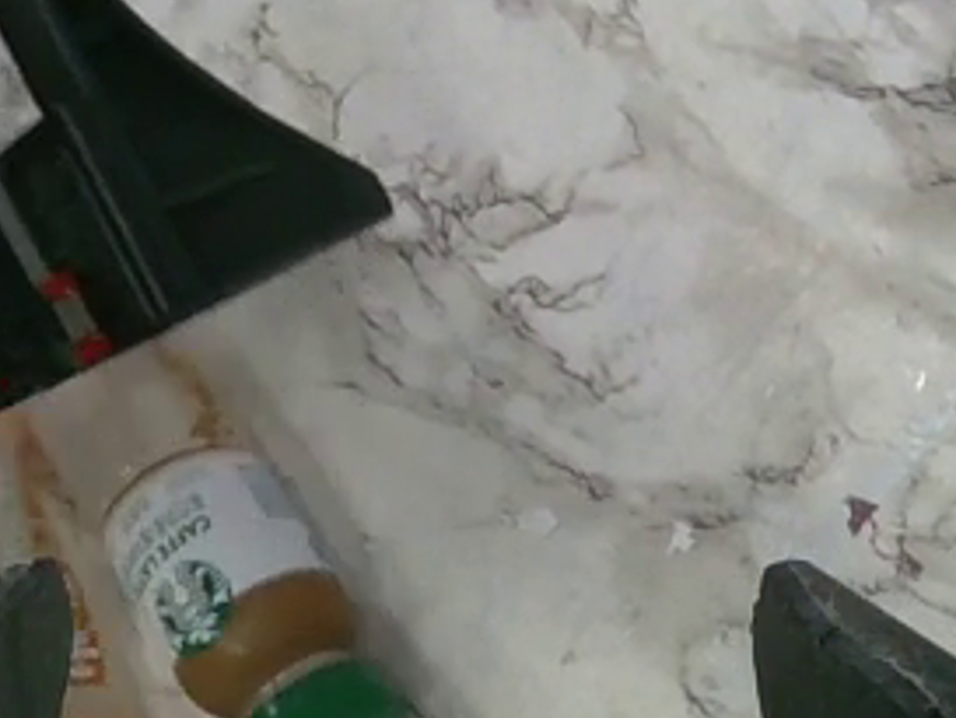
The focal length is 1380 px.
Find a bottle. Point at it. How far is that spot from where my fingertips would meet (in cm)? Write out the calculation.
Where the fingertips would meet: pixel (405, 596), depth ≈ 14.9 cm
Bottle: pixel (225, 572), depth ≈ 36.4 cm
Forward = object depth − fingertip depth = 36.4 − 14.9 = 21.5 cm
Right of the fingertips ≈ -5.6 cm
Down from the fingertips ≈ 2.2 cm
Total distance = √(forward² + right² + down²) = √(21.5² + (-5.6)² + 2.2²) = 22.3 cm
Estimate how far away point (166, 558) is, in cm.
37.3
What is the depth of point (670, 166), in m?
0.38
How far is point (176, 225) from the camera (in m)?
0.29
